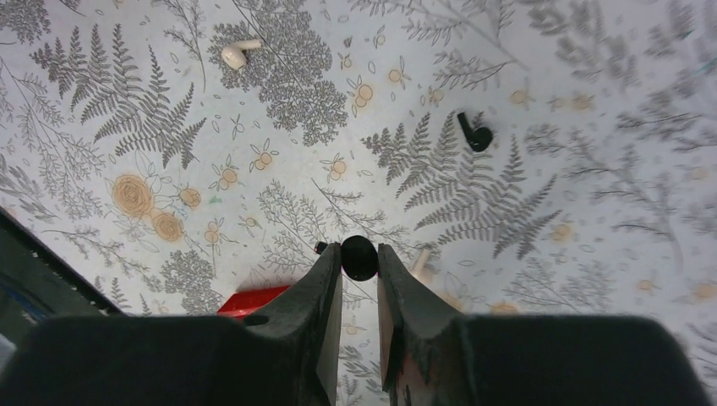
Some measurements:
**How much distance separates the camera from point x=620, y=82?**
Roughly 0.244 m

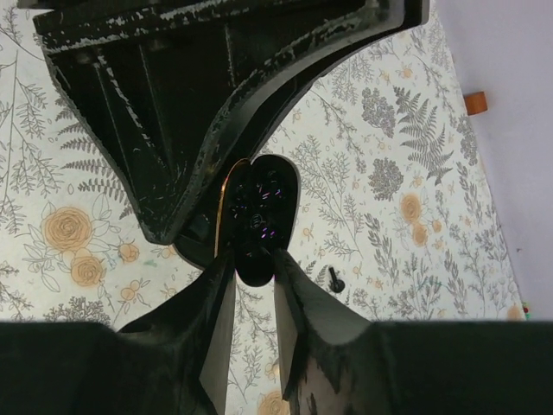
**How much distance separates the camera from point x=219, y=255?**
Roughly 0.133 m

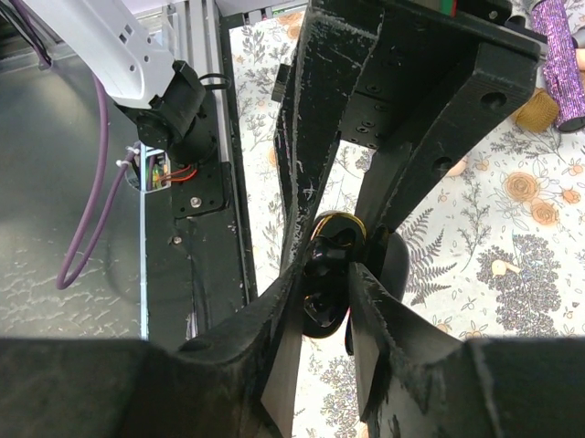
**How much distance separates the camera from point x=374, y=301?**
Roughly 0.100 m

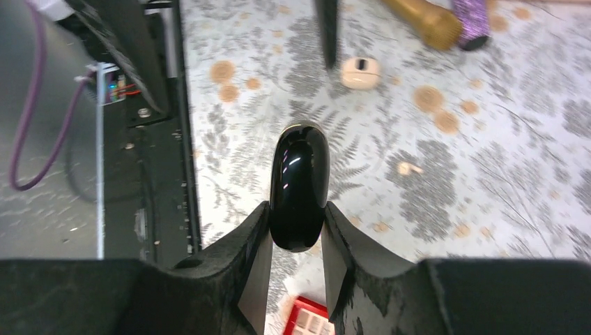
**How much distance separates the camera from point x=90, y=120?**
Roughly 0.462 m

